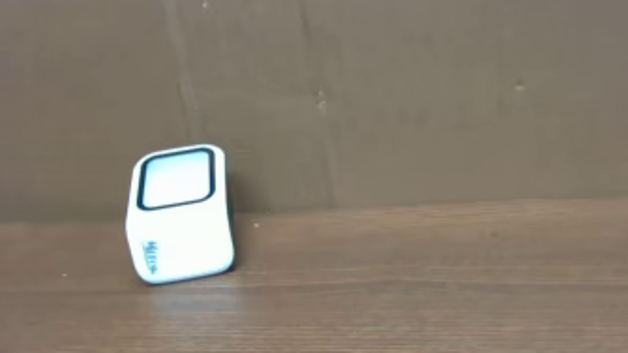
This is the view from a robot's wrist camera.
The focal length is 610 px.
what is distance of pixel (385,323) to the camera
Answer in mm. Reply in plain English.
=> The camera is separated from pixel (385,323) by 438 millimeters.
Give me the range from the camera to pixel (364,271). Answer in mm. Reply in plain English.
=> In this image, the depth of pixel (364,271) is roughly 516 millimeters.
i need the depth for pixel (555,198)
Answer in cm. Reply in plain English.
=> Pixel (555,198) is at a depth of 59.3 centimeters.
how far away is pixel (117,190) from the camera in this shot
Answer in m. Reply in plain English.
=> The depth of pixel (117,190) is 0.733 meters.
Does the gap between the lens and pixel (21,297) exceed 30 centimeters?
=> Yes.
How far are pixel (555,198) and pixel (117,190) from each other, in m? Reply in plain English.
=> distance from pixel (555,198) to pixel (117,190) is roughly 0.492 meters
